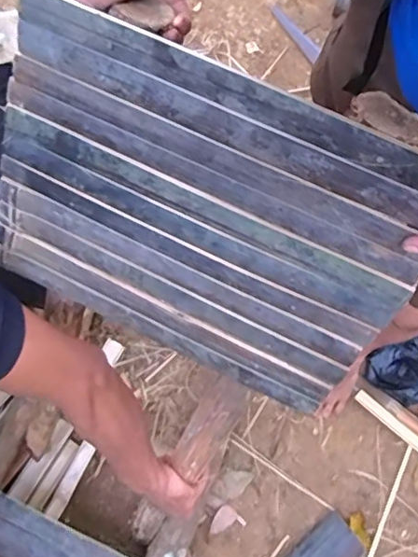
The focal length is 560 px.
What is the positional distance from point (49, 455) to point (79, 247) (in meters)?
0.753

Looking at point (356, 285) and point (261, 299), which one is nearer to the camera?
point (356, 285)

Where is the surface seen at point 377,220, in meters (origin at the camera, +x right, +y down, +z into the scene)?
(0.139, -0.049, 0.458)

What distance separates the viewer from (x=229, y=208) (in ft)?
1.634

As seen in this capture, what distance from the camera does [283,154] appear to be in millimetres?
441

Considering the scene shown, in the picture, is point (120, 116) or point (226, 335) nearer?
point (120, 116)

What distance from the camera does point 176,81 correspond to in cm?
42.8

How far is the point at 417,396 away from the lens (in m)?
1.197

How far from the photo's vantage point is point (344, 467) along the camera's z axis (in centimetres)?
123.0

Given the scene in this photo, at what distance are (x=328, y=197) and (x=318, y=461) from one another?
90.4 centimetres

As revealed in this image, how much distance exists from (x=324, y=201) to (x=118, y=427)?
1.411ft

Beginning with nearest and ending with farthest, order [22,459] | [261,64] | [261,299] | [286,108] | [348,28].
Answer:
[286,108], [261,299], [348,28], [22,459], [261,64]

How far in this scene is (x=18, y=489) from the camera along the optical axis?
3.922ft

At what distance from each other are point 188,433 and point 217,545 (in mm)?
487

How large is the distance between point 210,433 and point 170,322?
0.680 feet

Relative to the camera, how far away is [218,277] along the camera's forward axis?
559 millimetres

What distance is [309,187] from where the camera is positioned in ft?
1.504

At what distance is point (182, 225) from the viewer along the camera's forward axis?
525mm

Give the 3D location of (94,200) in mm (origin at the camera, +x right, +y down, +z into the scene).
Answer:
(-111, -77, 543)

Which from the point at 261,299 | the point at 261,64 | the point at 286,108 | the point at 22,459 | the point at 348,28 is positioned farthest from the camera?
the point at 261,64

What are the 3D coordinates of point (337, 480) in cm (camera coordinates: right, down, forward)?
(26.6, 40.8, 122.3)

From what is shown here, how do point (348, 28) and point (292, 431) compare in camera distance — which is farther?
point (292, 431)

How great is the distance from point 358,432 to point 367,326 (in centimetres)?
78.0
